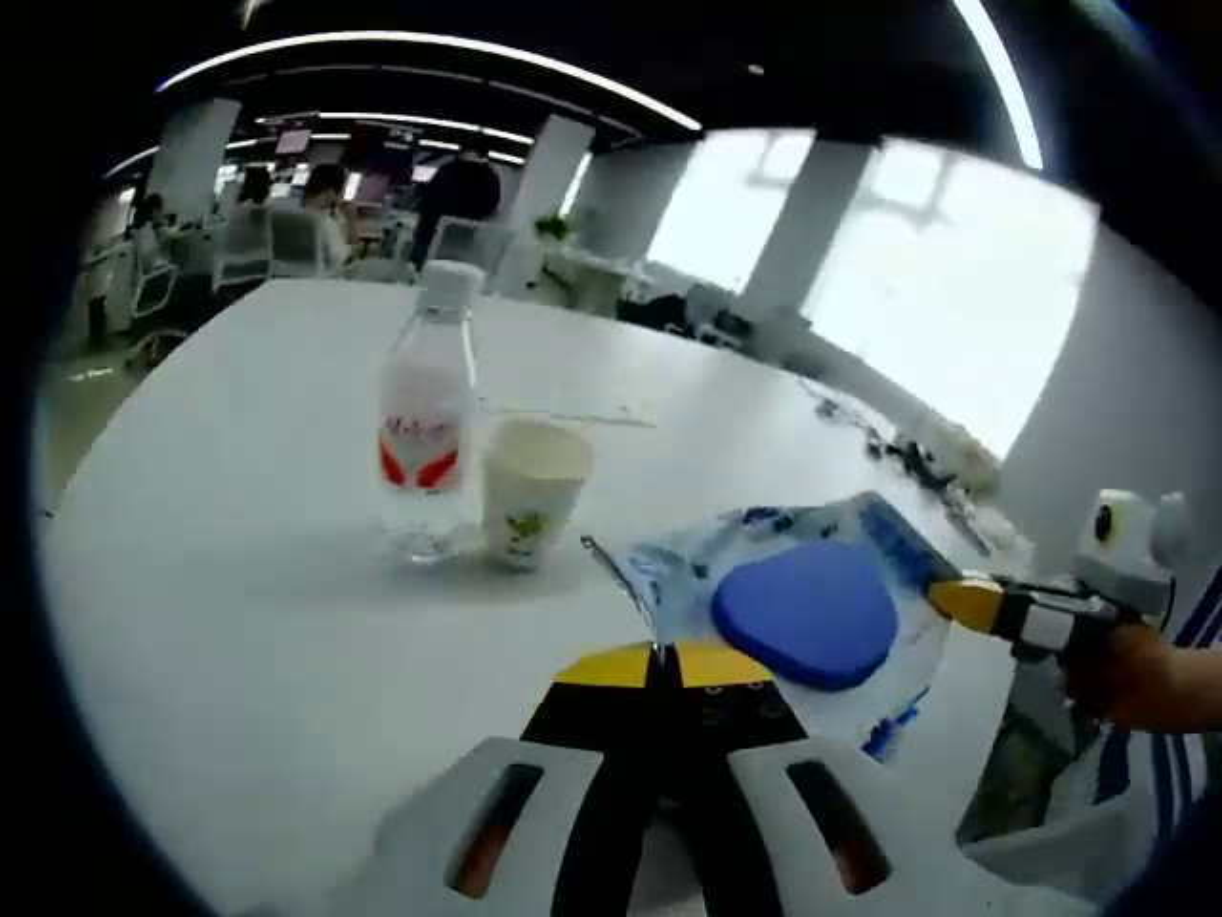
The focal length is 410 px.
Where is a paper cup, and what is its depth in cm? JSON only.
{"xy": [537, 463], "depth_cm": 24.1}
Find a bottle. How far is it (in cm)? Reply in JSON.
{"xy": [430, 367], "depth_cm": 17.0}
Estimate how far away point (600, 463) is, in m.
0.417
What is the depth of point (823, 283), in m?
2.491
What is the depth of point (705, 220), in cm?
342.6
